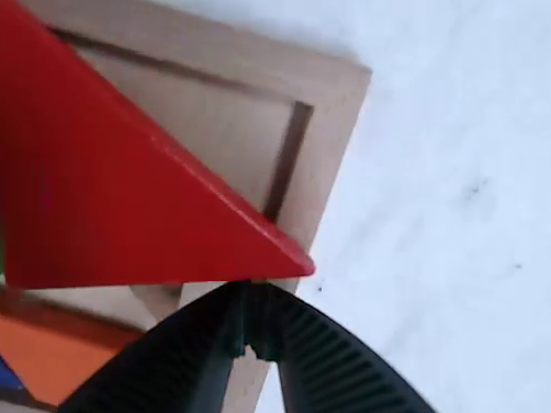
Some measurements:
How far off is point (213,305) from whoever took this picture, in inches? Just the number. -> 4.3
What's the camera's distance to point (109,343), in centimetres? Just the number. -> 12.8
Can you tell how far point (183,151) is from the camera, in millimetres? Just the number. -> 105
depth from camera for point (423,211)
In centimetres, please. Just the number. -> 11.9
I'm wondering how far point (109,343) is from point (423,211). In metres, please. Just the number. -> 0.086
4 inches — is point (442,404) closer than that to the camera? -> no
